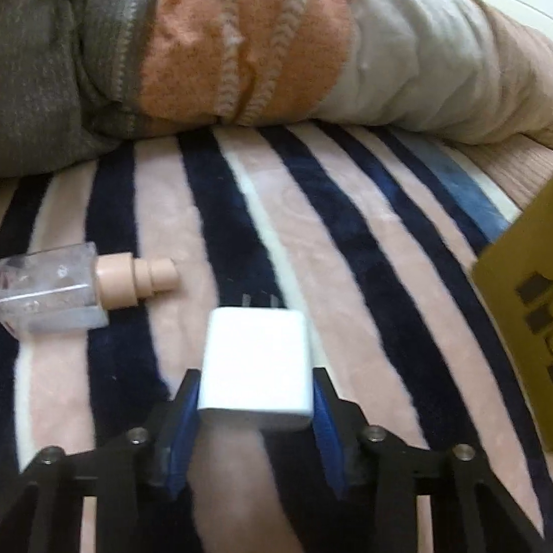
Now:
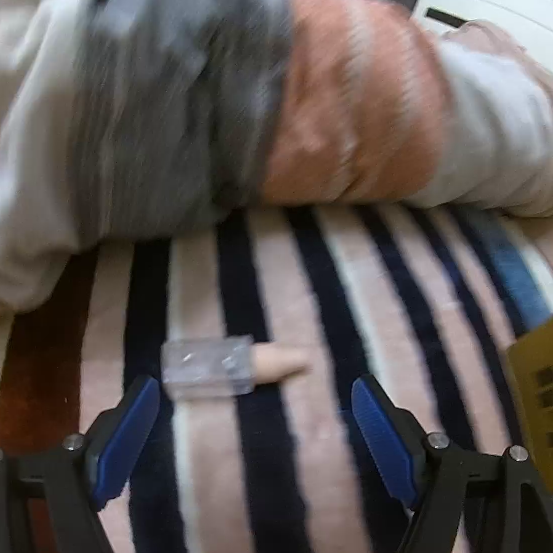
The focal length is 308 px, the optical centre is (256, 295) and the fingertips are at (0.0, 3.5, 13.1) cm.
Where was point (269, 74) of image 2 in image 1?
out of view
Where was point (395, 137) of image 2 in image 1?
[287, 24]
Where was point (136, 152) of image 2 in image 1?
out of view
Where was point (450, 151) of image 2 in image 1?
[359, 41]
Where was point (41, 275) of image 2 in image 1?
out of view
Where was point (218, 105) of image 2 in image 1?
[84, 19]
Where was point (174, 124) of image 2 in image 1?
[31, 30]
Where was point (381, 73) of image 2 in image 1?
out of view
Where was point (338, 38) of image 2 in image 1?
out of view
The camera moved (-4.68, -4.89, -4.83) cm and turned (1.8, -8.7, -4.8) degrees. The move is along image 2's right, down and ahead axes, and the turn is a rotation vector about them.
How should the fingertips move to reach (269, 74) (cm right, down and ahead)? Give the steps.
In image 1: out of view, so can't triangulate
Estimated depth ≈ 16.0 cm
Right of the camera ≈ 0.8 cm
Down from the camera ≈ -14.1 cm
Offset = (right, down, depth) − fingertips = (0.8, -14.1, 16.0) − (0.0, 3.5, 13.1) = (0.8, -17.6, 2.9) cm
Between the fingers? no
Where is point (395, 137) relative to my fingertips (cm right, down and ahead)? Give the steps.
In image 1: (287, 24)
Lens distortion: too large to triangulate
Estimated depth ≈ 18.6 cm
Right of the camera ≈ 10.1 cm
Down from the camera ≈ -11.5 cm
Offset = (right, down, depth) − fingertips = (10.1, -11.5, 18.6) − (0.0, 3.5, 13.1) = (10.1, -15.0, 5.5) cm
Between the fingers? no
